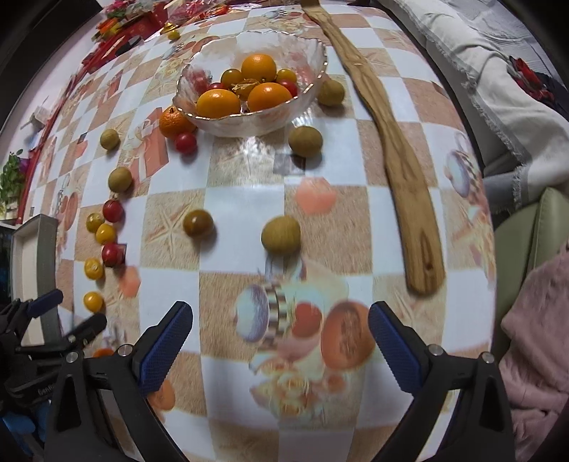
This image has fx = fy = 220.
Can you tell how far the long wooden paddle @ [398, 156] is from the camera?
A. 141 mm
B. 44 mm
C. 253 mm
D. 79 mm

A

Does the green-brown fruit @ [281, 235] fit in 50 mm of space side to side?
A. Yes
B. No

A

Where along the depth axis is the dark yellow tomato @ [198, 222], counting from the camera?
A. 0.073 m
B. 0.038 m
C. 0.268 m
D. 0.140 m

D

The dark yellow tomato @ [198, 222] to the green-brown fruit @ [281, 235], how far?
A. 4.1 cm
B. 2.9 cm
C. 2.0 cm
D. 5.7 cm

D

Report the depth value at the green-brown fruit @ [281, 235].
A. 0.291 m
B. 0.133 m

B

